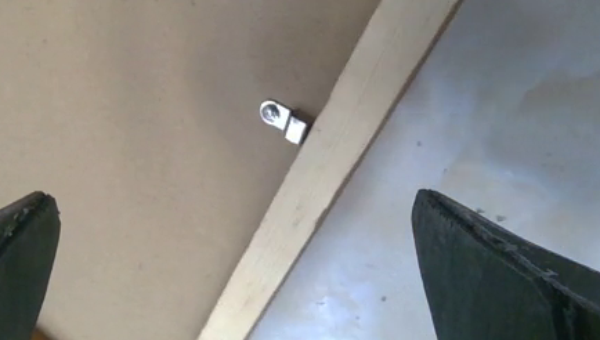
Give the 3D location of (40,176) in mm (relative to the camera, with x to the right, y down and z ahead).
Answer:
(-110, 3, 247)

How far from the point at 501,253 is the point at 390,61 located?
0.232ft

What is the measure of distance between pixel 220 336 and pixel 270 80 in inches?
4.42

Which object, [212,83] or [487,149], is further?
[212,83]

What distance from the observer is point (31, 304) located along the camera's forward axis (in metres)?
0.127

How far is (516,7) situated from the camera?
0.464 ft

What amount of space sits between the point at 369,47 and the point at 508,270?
0.260ft

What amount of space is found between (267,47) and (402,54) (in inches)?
1.60

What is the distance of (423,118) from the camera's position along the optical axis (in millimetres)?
165

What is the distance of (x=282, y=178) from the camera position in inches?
7.61

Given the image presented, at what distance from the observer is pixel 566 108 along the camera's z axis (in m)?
0.148

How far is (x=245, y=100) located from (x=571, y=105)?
91 mm

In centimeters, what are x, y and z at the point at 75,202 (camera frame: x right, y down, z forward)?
(-9.4, 1.3, 24.4)

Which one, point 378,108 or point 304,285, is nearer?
point 378,108

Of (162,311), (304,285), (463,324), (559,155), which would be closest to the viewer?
(463,324)

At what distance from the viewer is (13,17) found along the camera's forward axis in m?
0.212

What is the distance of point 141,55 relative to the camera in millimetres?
195

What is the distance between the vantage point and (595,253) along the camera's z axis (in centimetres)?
16.3

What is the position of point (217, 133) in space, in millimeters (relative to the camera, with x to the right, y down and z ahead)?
(-27, -12, 197)

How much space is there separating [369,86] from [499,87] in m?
0.034

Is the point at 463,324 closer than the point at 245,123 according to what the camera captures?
Yes

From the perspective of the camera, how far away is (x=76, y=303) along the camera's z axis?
0.279m

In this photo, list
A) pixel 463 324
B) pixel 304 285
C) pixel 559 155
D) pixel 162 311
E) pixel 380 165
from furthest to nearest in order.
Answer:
pixel 162 311 > pixel 304 285 > pixel 380 165 > pixel 559 155 > pixel 463 324
